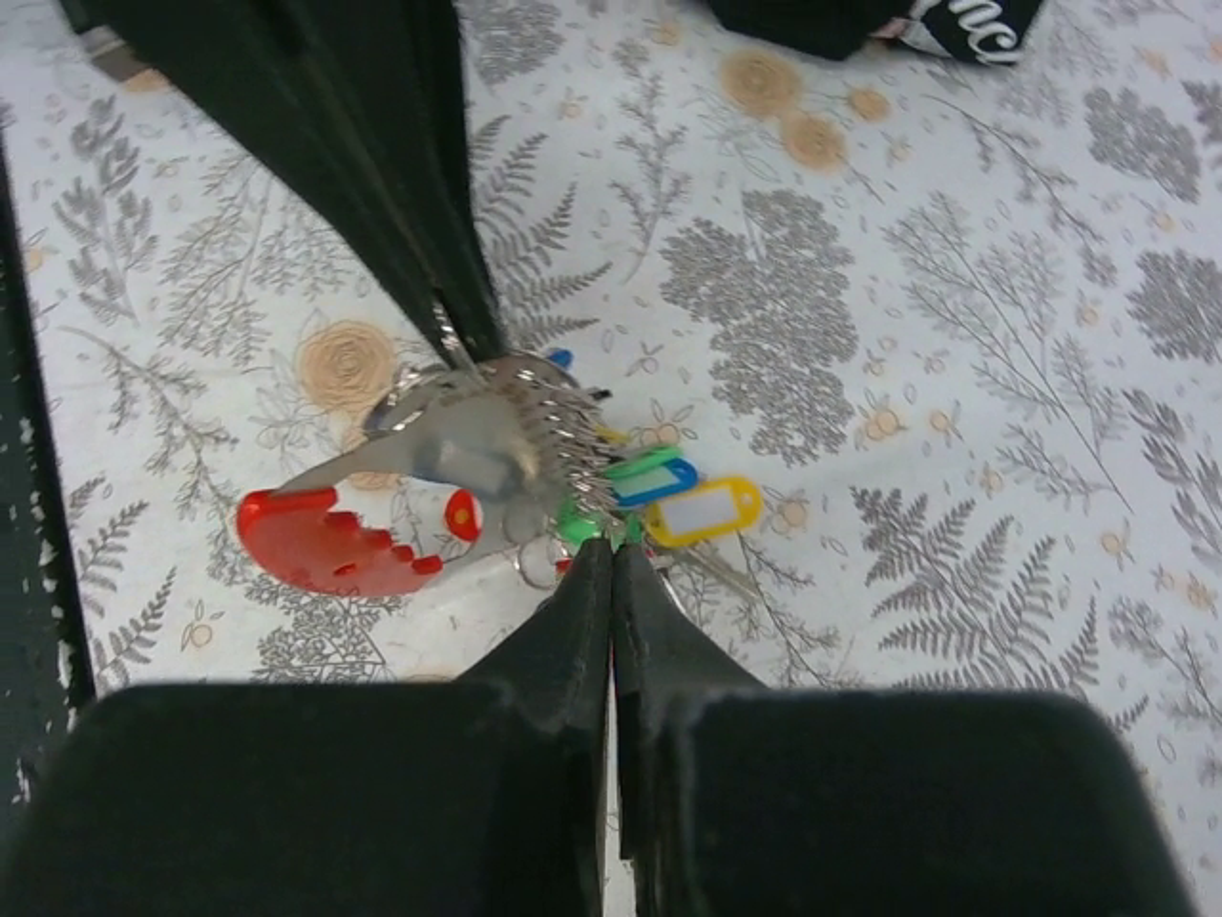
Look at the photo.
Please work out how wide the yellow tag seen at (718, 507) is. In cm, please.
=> about 2.1 cm
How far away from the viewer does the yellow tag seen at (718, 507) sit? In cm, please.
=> about 30.2 cm
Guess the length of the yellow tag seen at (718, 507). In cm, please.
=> about 5.0 cm
